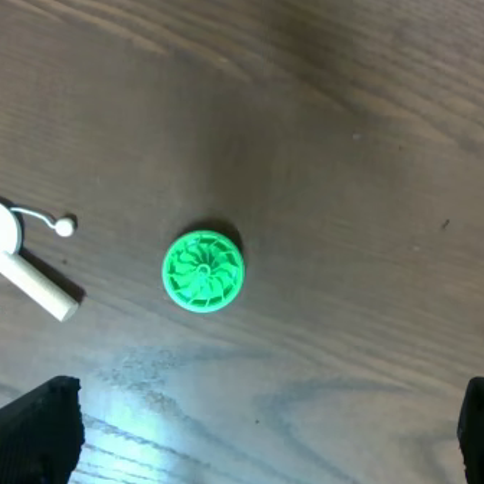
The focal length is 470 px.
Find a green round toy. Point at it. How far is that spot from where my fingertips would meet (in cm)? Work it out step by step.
Where the fingertips would meet: pixel (258, 402), depth ≈ 9.5 cm
Green round toy: pixel (205, 264), depth ≈ 29.7 cm
Ahead = object depth - fingertip depth = 29.7 - 9.5 = 20.2 cm
Right of the fingertips ≈ -3.6 cm
Down from the fingertips ≈ -1.7 cm
Straight-line distance = √(ahead² + right² + down²) = √(20.2² + (-3.6)² + (-1.7)²) = 20.6 cm
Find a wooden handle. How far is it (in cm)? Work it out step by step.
Position in the image: (19, 271)
Opposite edges: (2, 257), (71, 314)
Size in the image = √((71 - 2)² + (314 - 257)²) = 89 px
Actual size ≈ 5.6 cm
Depth = focal length · actual size / size in the image = 470 · 5.6 / 89 = 29.6 cm
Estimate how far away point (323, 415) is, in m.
0.325
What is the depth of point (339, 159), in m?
0.338
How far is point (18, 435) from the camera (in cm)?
7.5
